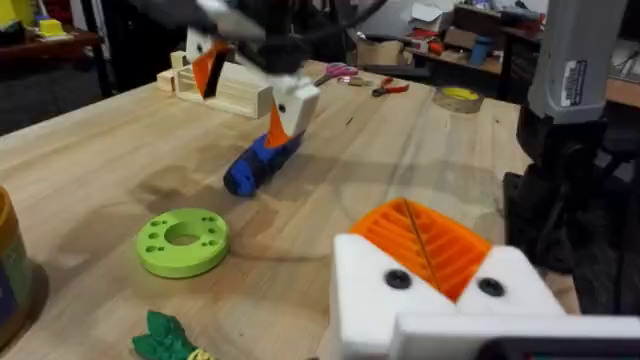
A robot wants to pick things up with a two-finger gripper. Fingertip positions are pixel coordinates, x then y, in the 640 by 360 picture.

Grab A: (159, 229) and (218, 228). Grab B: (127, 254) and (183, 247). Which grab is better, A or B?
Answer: B

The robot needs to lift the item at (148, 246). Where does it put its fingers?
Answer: [[132, 262], [227, 263]]

